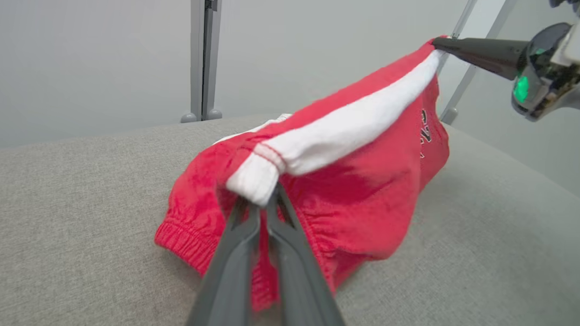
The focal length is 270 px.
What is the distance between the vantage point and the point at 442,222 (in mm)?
288

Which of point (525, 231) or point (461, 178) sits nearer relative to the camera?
point (525, 231)

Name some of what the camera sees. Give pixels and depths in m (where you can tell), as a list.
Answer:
- grey post [209, 40]: 0.556 m
- garment [333, 168]

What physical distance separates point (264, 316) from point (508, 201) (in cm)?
37.3

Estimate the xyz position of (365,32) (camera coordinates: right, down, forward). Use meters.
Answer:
(0.225, -0.392, 0.801)

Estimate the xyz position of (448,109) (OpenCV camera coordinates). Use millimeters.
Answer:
(643, -219, 1121)

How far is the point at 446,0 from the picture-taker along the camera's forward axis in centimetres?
92.6

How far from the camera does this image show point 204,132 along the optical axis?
331mm

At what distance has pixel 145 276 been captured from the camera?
0.165 meters

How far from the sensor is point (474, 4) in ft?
3.294

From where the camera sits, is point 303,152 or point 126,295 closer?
point 303,152

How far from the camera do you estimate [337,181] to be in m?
0.130

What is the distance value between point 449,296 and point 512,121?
100.0 cm

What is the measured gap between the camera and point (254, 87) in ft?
2.262

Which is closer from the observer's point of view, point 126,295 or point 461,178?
point 126,295

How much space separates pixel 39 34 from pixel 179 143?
0.323 m

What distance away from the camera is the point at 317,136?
0.331ft

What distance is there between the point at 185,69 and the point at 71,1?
0.222 m
